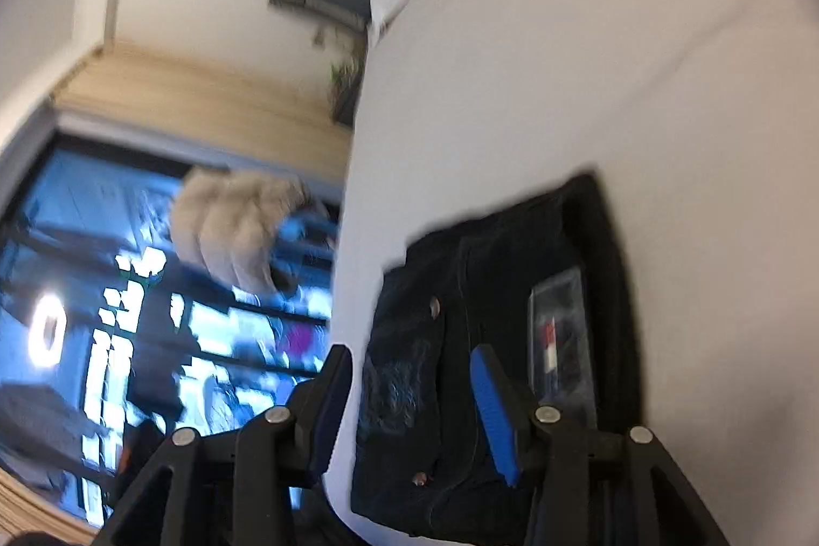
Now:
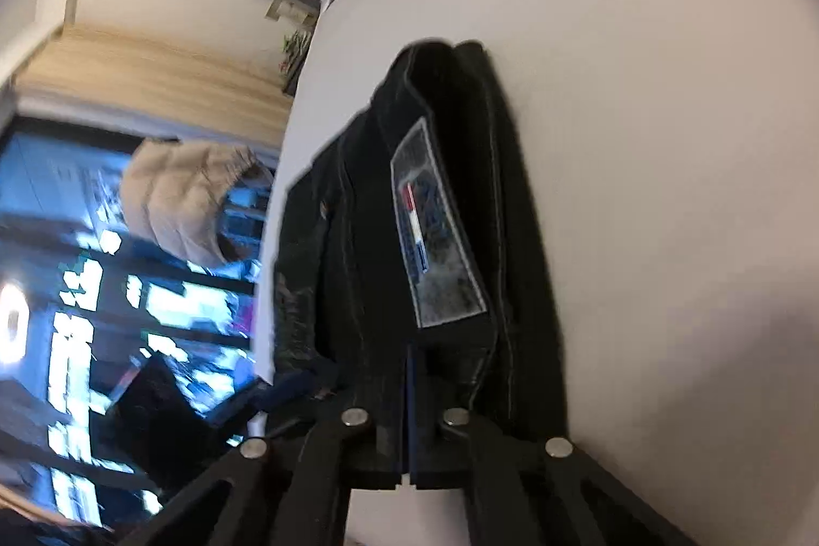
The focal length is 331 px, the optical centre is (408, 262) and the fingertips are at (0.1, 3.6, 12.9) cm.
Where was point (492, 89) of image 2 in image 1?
[609, 214]
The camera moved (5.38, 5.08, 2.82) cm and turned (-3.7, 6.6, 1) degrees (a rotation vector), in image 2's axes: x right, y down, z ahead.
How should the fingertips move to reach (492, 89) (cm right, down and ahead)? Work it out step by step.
Match in image 1: (609, 214)
Lens distortion: too large to triangulate
Depth by eye: about 15.2 cm
Right of the camera: about 4.4 cm
Down from the camera: about -9.0 cm
From the fingertips = (right, down, depth) - fingertips = (4.4, -9.0, 15.2) - (0.1, 3.6, 12.9) = (4.3, -12.6, 2.3) cm
Would closing now pinch that exact spot? no
